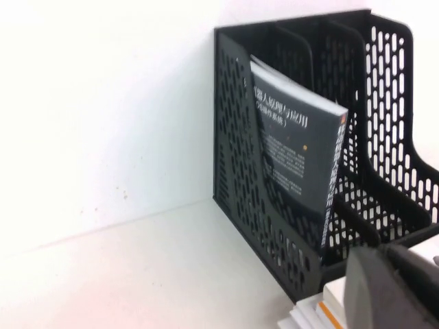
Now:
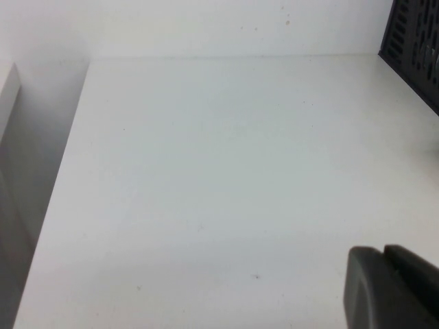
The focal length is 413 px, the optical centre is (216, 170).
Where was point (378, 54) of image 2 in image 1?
[213, 198]
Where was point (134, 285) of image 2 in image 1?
out of view
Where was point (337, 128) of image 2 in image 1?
[185, 310]
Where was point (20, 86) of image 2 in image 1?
out of view
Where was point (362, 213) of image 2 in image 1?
out of view
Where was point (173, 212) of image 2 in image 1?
out of view
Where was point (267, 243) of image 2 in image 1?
out of view
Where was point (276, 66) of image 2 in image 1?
[123, 238]
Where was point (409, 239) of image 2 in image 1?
out of view
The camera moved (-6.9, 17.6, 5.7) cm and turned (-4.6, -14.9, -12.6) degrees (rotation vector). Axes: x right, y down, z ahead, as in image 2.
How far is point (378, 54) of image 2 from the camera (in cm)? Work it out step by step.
Match in image 1: (213, 198)
Lens distortion: small
Without the rotation = (213, 198) rotated by (4.6, 14.9, 12.6) degrees = (319, 176)
Shift in y = 176 - 54 = 122 px
Pixels from centre = 176 - 170 = 6 px
Depth = (focal length * move down - pixels from centre * move ahead) / shift = (413 * 17.6 - 6 * 5.7) / 122 = (7268.8 - 34.2) / 122 = 7234.6 / 122 = 59.3 cm
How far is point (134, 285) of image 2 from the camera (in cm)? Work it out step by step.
Match in image 1: out of view, so can't triangulate
Estimated depth ≈ 28.7 cm
